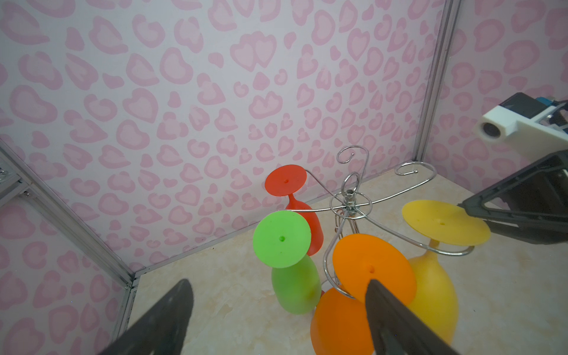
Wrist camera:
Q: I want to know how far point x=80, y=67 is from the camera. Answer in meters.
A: about 0.42 meters
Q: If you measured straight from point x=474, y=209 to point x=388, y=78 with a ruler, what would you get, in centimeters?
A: about 59 centimeters
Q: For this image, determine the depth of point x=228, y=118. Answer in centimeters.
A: about 56 centimeters
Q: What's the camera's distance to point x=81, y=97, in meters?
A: about 0.44 meters
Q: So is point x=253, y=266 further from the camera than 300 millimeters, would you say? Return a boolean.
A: true
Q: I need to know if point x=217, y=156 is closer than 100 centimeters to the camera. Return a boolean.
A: true
